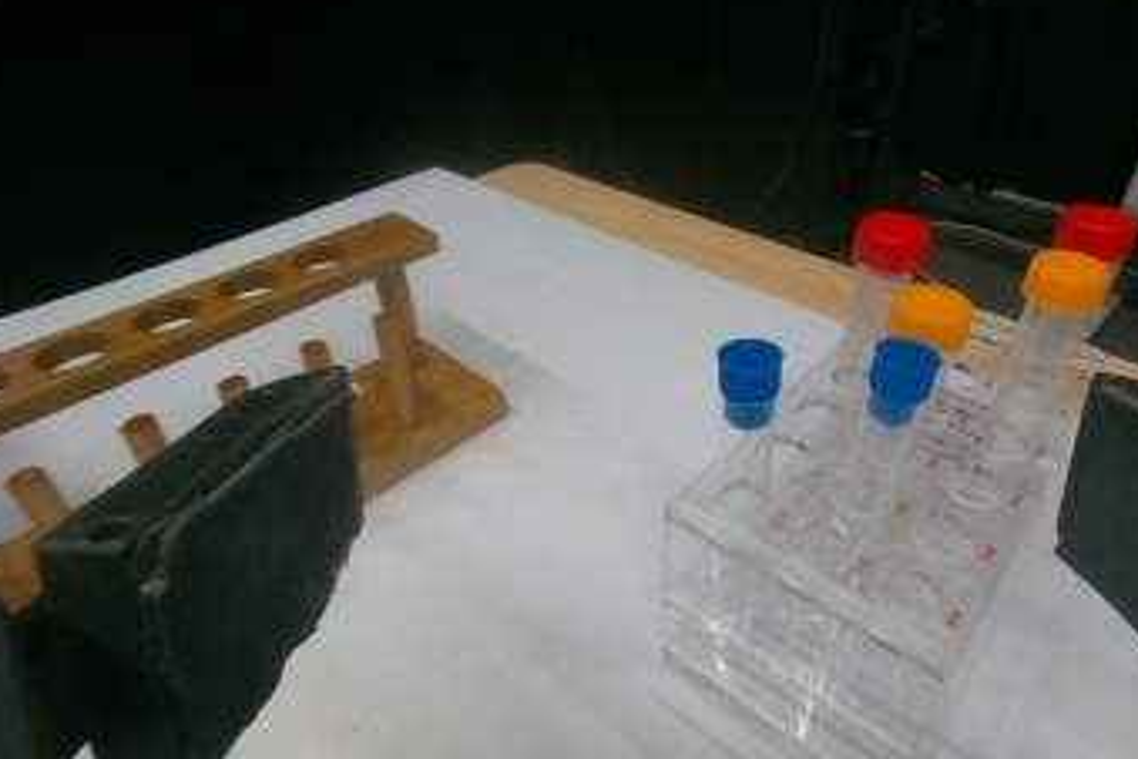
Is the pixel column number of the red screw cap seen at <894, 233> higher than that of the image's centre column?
Yes

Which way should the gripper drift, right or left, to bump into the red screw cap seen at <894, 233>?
Right

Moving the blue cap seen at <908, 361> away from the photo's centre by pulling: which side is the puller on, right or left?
Right

